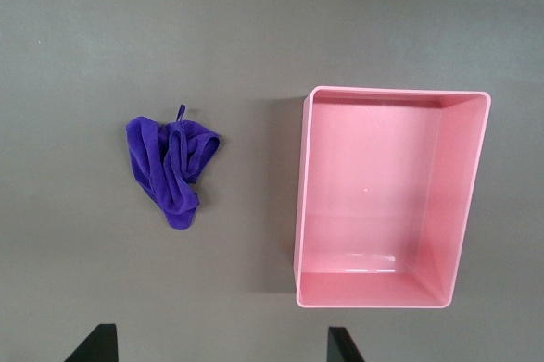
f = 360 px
Determine the axial distance between the fingertips and the purple cloth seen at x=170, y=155.

388 mm forward.

Which direction, up or down in its own view, must the hand go to point right at the purple cloth?

Up, in the camera frame.

The purple cloth: left or right of the hand?

That's left.

